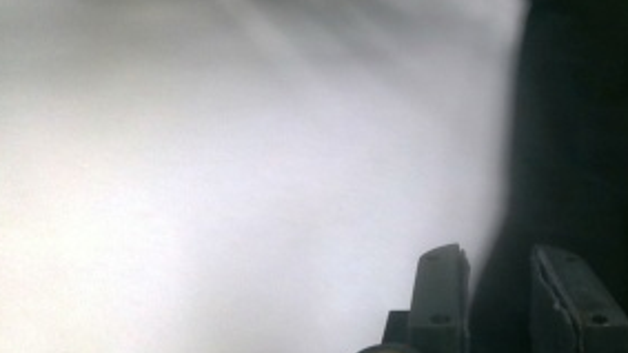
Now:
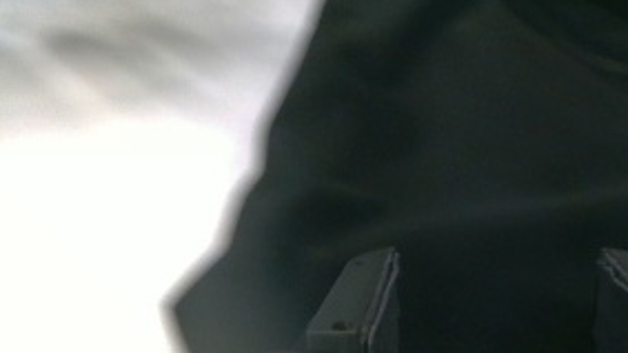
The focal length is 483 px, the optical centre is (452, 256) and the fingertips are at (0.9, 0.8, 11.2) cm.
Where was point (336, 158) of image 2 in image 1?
[575, 176]
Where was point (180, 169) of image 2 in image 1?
[396, 159]
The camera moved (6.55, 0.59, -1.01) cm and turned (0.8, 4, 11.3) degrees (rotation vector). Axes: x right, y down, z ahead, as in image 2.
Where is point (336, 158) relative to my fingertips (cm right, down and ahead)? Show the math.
In image 1: (575, 176)
Lens distortion: small
Corrected for the turn = (575, 176) rotated by (-0.8, -4, -11.3) degrees = (523, 165)
Disparity in x = 523 - 336 = 187 px
Pixels from centre = 523 - 452 = 71 px
Depth = (focal length · move right - pixels from centre · move ahead) / disparity = (483 · 6.55 - 71 · (-1.01)) / 187 = (3163.65 - (-71.71)) / 187 = 3235.36 / 187 = 17.3 cm
Right of the camera = (x - centre x) · depth / focal length = (336 - 452) · 17.3 / 483 = -4.2 cm
Down from the camera = (y - centre y) · depth / focal length = (158 - 256) · 17.3 / 483 = -3.5 cm
Offset = (right, down, depth) - fingertips = (-4.2, -3.5, 17.3) - (0.9, 0.8, 11.2) = (-5.1, -4.3, 6.1) cm
Between the fingers? no
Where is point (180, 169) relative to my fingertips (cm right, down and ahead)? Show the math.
In image 1: (396, 159)
Lens distortion: small
Corrected for the turn = (396, 159) rotated by (-0.8, -4, -11.3) degrees = (344, 181)
Disparity in x = 344 - 180 = 164 px
Pixels from centre = 344 - 452 = -108 px
Depth = (focal length · move right - pixels from centre · move ahead) / disparity = (483 · 6.55 - (-108) · (-1.01)) / 164 = (3163.65 - 109.08) / 164 = 3054.57 / 164 = 18.6 cm
Right of the camera = (x - centre x) · depth / focal length = (180 - 452) · 18.6 / 483 = -10.5 cm
Down from the camera = (y - centre y) · depth / focal length = (169 - 256) · 18.6 / 483 = -3.4 cm
Offset = (right, down, depth) - fingertips = (-10.5, -3.4, 18.6) - (0.9, 0.8, 11.2) = (-11.4, -4.2, 7.4) cm
Between the fingers? no
